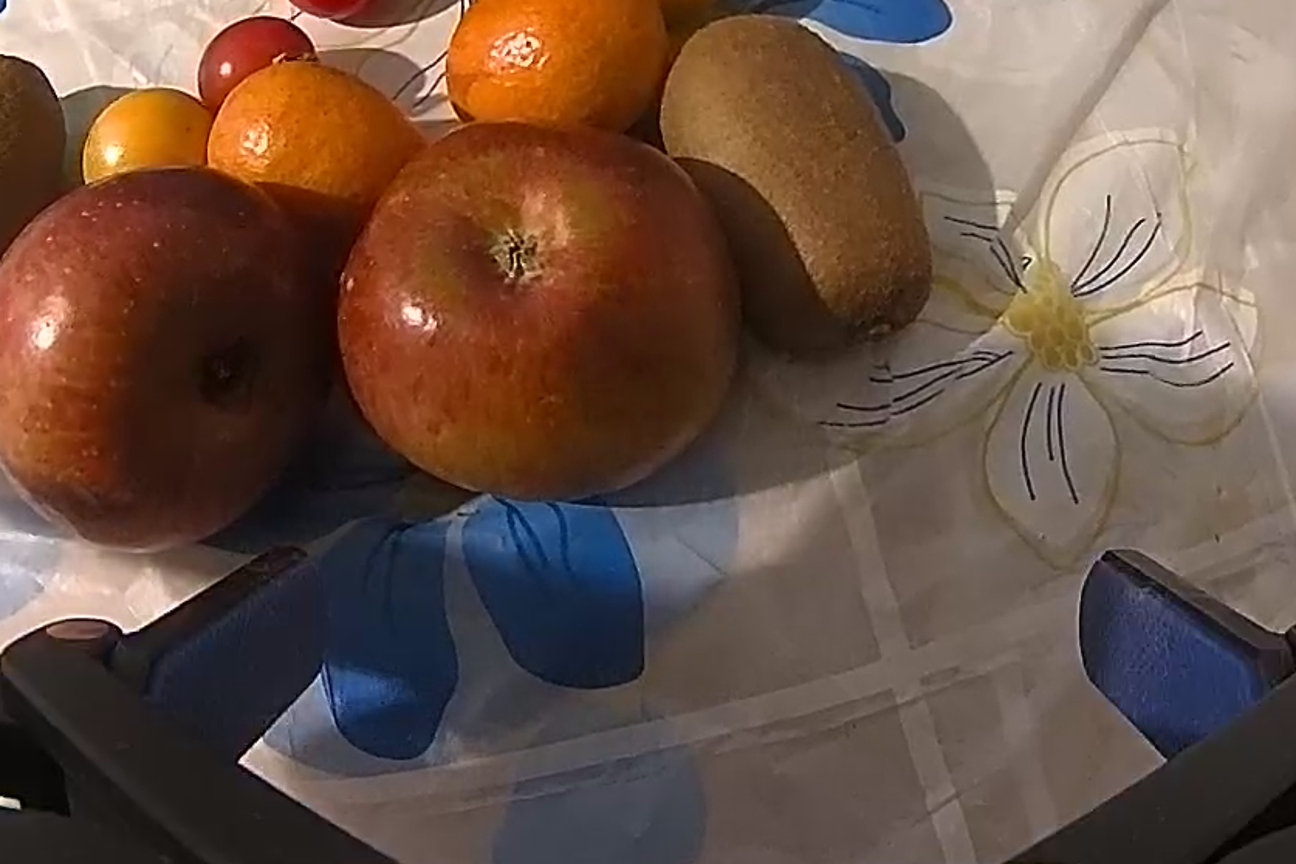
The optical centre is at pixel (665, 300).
Determine the vector, in millimetres, from the camera's origin to the kiwi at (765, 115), with components along x right, y up, z forward.
(13, 31, 213)
What are the coordinates, in millimetres, of the dark red apple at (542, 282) in a camera-centered frame with axes x right, y up, z forward?
(-23, 0, 172)
